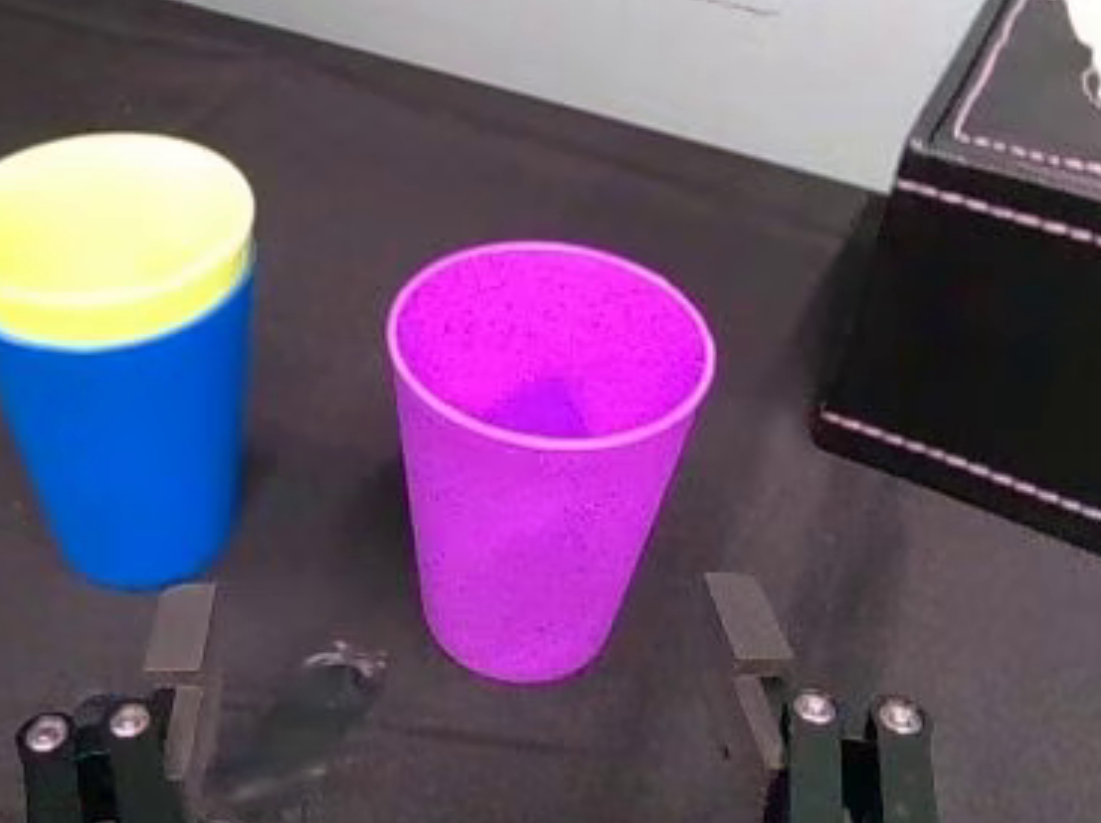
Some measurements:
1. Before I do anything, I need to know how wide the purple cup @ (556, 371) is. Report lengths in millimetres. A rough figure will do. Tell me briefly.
55 mm wide.
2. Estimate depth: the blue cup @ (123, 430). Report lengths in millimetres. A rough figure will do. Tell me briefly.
Roughly 239 mm from the viewpoint.
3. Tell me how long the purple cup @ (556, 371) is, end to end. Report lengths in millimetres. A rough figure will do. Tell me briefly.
Estimated 93 mm.
